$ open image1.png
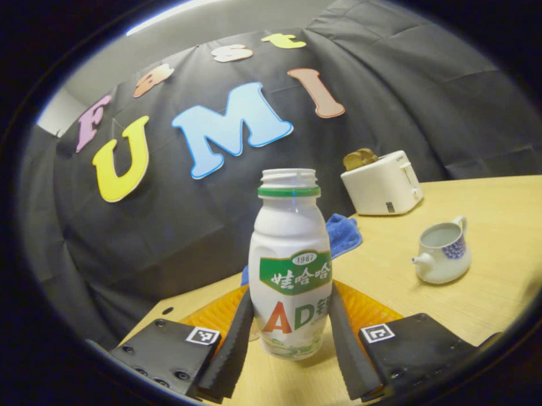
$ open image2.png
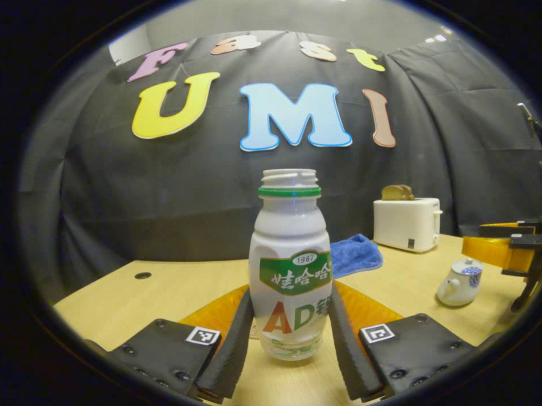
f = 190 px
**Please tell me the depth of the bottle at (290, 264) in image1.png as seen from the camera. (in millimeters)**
The bottle at (290, 264) in image1.png sits about 93 millimeters away.

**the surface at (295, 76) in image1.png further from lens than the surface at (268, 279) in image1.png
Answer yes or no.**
yes

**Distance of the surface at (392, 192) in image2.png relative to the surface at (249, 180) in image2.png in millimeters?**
Roughly 472 millimeters.

